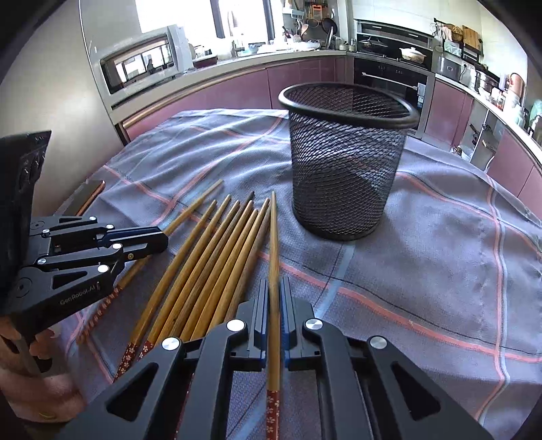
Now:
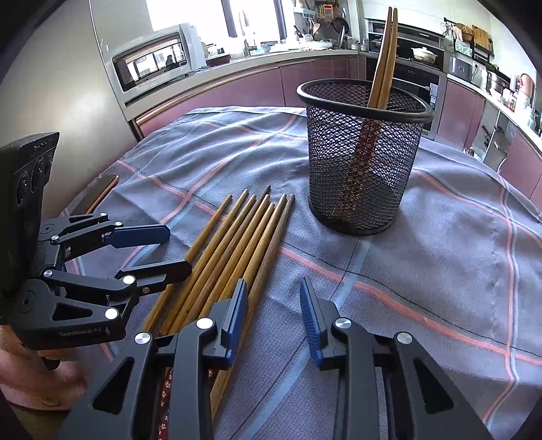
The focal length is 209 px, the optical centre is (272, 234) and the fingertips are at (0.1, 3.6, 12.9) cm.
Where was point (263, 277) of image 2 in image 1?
[244, 283]
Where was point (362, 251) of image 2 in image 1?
[346, 256]
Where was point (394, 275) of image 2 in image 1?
[379, 280]
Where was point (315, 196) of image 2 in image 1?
[299, 202]
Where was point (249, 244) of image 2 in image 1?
[233, 250]
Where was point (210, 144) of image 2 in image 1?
[194, 148]
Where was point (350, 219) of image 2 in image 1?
[334, 225]
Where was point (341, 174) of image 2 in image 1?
[324, 180]
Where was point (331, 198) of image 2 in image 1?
[314, 204]
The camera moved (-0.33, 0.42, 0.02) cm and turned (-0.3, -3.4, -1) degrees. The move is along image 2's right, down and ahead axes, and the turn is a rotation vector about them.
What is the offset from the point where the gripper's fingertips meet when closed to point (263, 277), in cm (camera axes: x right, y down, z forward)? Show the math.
Same point in image 1: (244, 283)
Lens distortion: small
With the camera's turn undone = (244, 283) rotated by (0.3, 3.4, 1) degrees = (256, 281)
Shift in x = 256 - 263 = -7 px, too small to triangulate
Estimated depth ≈ 13.8 cm
Right of the camera = (x - centre x) × depth / focal length = (263 - 272) × 13.8 / 209 = -0.6 cm
Down from the camera = (y - centre y) × depth / focal length = (277 - 234) × 13.8 / 209 = 2.8 cm
From the fingertips = (right, down, depth) - fingertips = (-0.6, 2.8, 13.8) - (0.1, 3.6, 12.9) = (-0.7, -0.8, 0.9) cm
Between the fingers? maybe
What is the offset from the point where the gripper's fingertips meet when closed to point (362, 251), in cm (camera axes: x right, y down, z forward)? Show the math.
Same point in image 1: (346, 256)
Lens distortion: small
With the camera's turn undone = (346, 256) rotated by (0.3, 3.4, 1) degrees = (360, 257)
Shift in y = 257 - 251 = 6 px, too small to triangulate
Estimated depth ≈ 13.9 cm
Right of the camera ≈ 6.5 cm
Down from the camera ≈ 1.2 cm
From the fingertips = (right, down, depth) - fingertips = (6.5, 1.2, 13.9) - (0.1, 3.6, 12.9) = (6.4, -2.4, 1.0) cm
Between the fingers? no
